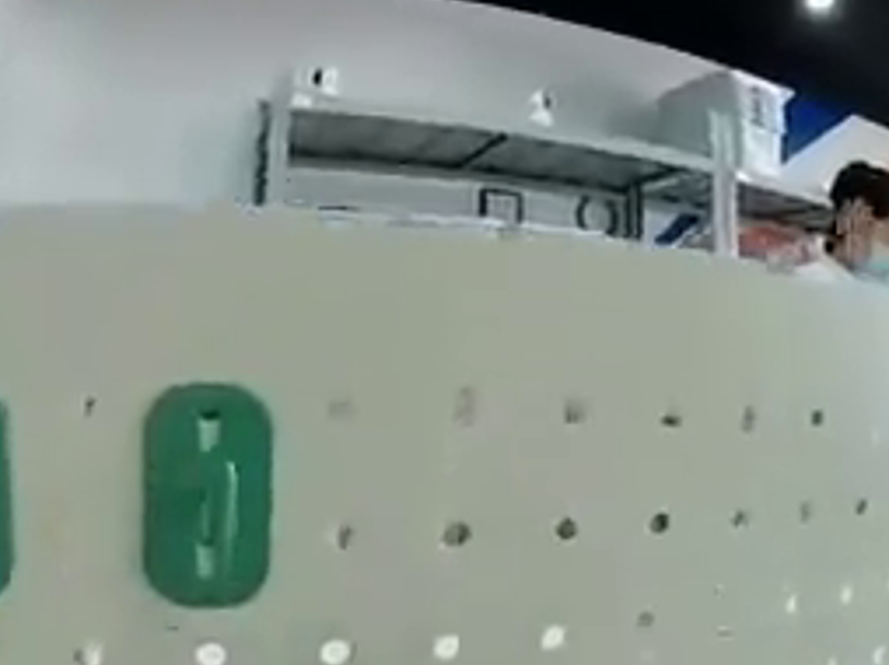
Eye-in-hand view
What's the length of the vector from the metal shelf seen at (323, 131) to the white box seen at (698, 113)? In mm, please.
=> Roughly 1508 mm
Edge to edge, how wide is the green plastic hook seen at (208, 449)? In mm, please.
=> Roughly 25 mm
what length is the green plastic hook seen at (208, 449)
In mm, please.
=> Roughly 45 mm
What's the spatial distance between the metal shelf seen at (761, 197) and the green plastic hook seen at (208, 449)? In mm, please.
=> Roughly 2934 mm
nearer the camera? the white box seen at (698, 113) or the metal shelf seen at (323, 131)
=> The metal shelf
